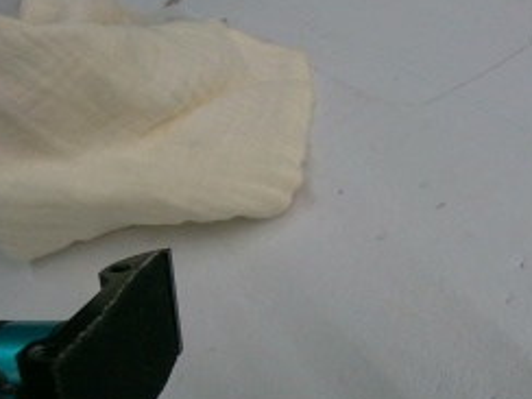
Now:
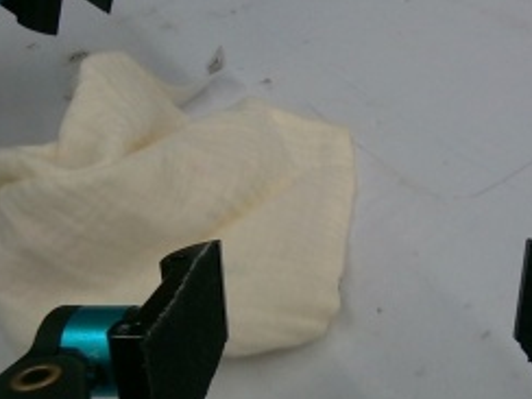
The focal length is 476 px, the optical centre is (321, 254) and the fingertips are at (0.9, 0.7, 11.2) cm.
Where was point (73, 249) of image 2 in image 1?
[38, 105]
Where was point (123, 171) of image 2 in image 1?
[88, 30]
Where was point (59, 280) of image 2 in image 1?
[23, 141]
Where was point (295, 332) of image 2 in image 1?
[261, 198]
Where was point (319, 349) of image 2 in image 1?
[285, 223]
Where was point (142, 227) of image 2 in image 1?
[108, 93]
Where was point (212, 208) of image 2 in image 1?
[176, 89]
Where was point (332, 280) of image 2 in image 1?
[295, 161]
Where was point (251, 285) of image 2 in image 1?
[217, 156]
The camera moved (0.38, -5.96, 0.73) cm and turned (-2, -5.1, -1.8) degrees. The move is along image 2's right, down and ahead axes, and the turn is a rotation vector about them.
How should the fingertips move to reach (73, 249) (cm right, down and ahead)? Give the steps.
Match in image 1: (38, 105)
Lens distortion: small
Corrected for the turn = (38, 105) rotated by (2, 5.1, 1.8) degrees = (95, 86)
Parallax in y = 86 − 249 = -163 px
Pixels from centre = 86 − 254 = -168 px
Depth = (focal length × move down − pixels from centre × move ahead) / parallax = (476 × (-5.96) − (-168) × 0.73) / (-163) = (-2836.96 − (-122.64)) / (-163) = -2714.32 / (-163) = 16.7 cm
Right of the camera = (x − centre x) × depth / focal length = (73 − 321) × 16.7 / 476 = -8.7 cm
Down from the camera = (y − centre y) × depth / focal length = (249 − 254) × 16.7 / 476 = -0.2 cm
Offset = (right, down, depth) − fingertips = (-8.7, -0.2, 16.7) − (0.9, 0.7, 11.2) = (-9.6, -0.9, 5.5) cm
Would closing now pinch that exact spot? no
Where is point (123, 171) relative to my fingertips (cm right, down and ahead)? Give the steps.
Match in image 1: (88, 30)
Lens distortion: small
Corrected for the turn = (88, 30) rotated by (2, 5.1, 1.8) degrees = (142, 12)
Parallax in y = 12 − 171 = -159 px
Pixels from centre = 12 − 254 = -242 px
Depth = (focal length × move down − pixels from centre × move ahead) / parallax = (476 × (-5.96) − (-242) × 0.73) / (-159) = (-2836.96 − (-176.66)) / (-159) = -2660.3 / (-159) = 16.7 cm
Right of the camera = (x − centre x) × depth / focal length = (123 − 321) × 16.7 / 476 = -6.9 cm
Down from the camera = (y − centre y) × depth / focal length = (171 − 254) × 16.7 / 476 = -2.9 cm
Offset = (right, down, depth) − fingertips = (-6.9, -2.9, 16.7) − (0.9, 0.7, 11.2) = (-7.8, -3.6, 5.5) cm
Would closing now pinch that exact spot? no
